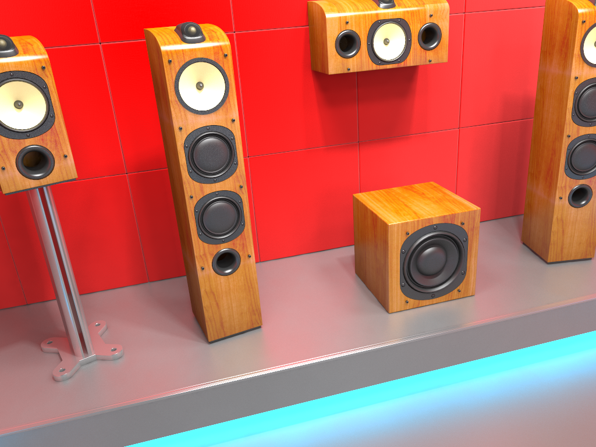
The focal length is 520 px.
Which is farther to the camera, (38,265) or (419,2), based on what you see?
(38,265)

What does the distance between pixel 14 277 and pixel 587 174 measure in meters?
2.34

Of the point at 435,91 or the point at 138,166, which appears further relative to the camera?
the point at 435,91

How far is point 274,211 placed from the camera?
231 centimetres

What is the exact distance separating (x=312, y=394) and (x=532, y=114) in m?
1.72

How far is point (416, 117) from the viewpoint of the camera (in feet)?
7.65

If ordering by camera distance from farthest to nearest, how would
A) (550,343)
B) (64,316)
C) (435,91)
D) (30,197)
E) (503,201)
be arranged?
1. (503,201)
2. (435,91)
3. (550,343)
4. (64,316)
5. (30,197)

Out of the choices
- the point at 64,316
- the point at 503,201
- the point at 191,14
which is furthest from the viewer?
the point at 503,201

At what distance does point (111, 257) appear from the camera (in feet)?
7.19

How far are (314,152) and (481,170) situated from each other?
34.0 inches

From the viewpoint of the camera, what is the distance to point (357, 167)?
234 cm

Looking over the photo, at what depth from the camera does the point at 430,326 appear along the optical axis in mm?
1820

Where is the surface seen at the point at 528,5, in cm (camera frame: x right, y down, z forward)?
(102, -96, 228)

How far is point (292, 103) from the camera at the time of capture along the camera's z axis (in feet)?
7.10

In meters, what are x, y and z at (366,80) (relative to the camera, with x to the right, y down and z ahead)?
(0.30, -0.61, 2.21)

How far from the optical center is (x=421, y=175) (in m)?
2.44

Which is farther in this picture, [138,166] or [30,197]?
[138,166]

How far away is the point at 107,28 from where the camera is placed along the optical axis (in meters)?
1.89

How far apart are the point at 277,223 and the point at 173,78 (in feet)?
3.26

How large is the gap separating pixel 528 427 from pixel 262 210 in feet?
4.31

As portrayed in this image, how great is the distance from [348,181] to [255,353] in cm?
95

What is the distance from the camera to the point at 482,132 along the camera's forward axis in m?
2.45

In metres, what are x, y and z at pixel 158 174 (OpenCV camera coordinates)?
(-0.57, -0.20, 2.12)
